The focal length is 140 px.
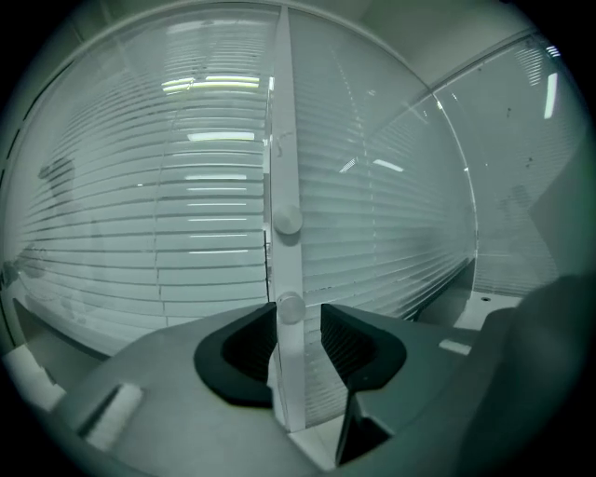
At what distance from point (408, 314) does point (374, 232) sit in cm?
22.6

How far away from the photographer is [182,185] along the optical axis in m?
0.129

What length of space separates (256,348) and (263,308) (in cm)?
2.6

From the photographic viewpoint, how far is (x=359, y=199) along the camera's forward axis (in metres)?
0.220

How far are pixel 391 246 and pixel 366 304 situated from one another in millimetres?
120

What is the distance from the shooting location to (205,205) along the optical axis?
0.452 feet

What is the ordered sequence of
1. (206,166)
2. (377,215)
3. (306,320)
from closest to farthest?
(206,166), (306,320), (377,215)

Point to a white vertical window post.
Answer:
(282, 140)

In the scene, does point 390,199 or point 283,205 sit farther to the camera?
point 390,199

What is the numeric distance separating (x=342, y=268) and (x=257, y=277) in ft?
0.402

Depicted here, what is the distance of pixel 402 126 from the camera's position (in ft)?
0.981

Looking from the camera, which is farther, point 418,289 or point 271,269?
point 418,289

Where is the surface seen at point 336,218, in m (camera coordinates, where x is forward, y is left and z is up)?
(0.202, -0.057, 0.027)

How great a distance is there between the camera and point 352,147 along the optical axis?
22.2cm

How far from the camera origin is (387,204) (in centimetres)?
24.5

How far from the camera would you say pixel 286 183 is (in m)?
0.161

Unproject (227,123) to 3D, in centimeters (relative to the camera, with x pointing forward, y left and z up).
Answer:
(14.3, 9.1, 14.8)

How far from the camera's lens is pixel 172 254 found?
0.126m
